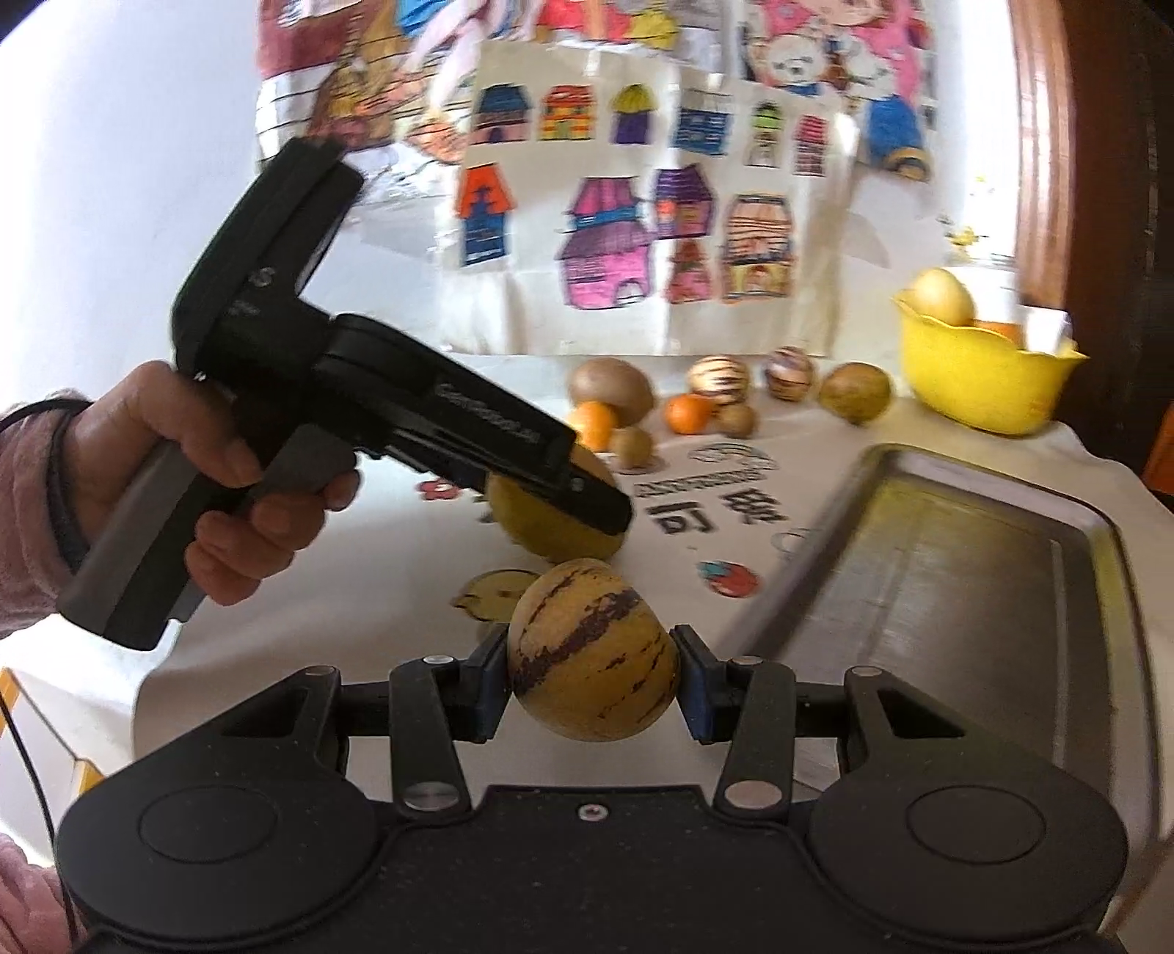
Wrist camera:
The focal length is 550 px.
Rebuilding this photo as paper cutout layers, should the striped yellow fruit near (719, 379) be placed in front of the yellow-green fruit near (593, 660)?
no
With one ping from a sonar on the camera, would it pick up the echo off the yellow-green fruit near (593, 660) after the one off the striped yellow fruit near (719, 379)?
no
